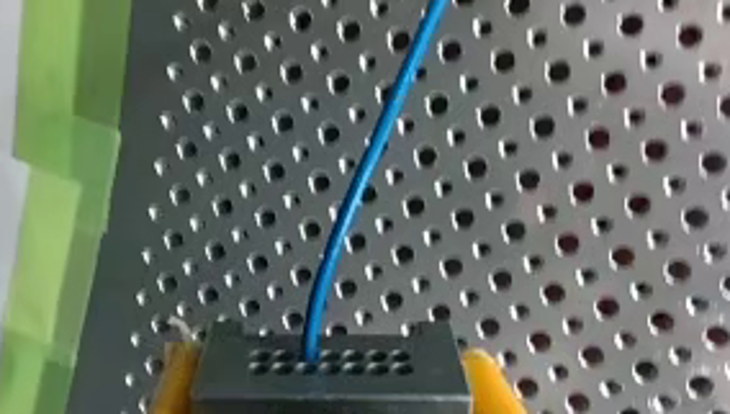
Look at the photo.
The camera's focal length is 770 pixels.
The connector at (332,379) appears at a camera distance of 11.3 cm.
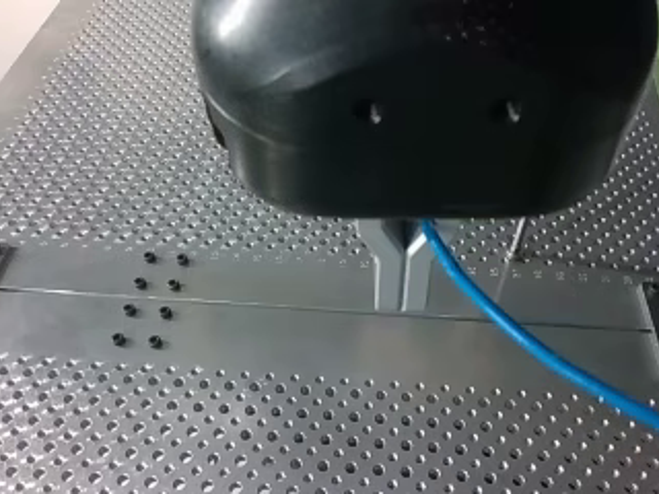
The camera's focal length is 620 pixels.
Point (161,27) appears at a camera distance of 85.7 cm.
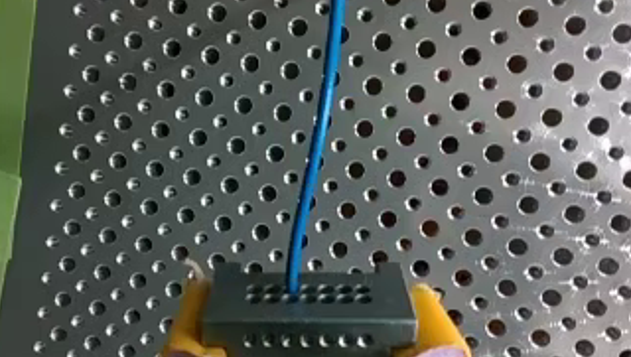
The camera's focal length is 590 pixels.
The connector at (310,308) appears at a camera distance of 11.5 cm.
